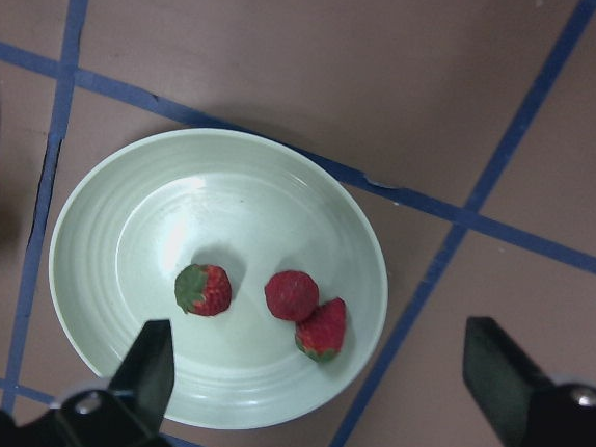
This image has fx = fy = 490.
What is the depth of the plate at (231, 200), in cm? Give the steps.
True span: about 19.2 cm
Edges: (76, 188), (362, 366)
Span in pixels = sqrt((362 - 76)^2 + (366 - 188)^2) = 337 px
Depth = focal length * true span / span in pixels = 490 * 19.2 / 337 = 27.9 cm
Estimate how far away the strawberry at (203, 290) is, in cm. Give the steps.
True span: about 3.2 cm
Edges: (174, 290), (231, 290)
Span in pixels = 231 - 174 = 57 px
Depth = focal length * true span / span in pixels = 490 * 3.2 / 57 = 27.5 cm
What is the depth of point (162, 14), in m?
0.248
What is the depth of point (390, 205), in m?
0.275
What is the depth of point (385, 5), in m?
0.237
